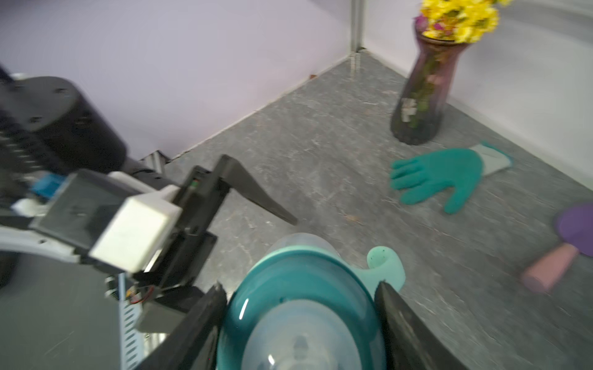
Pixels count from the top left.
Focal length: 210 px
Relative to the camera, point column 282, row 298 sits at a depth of 7.5cm.
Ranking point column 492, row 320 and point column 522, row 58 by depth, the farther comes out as point column 522, row 58.
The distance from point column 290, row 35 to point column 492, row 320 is 70.5cm.
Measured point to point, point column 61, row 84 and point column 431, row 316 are 48.2cm apart.
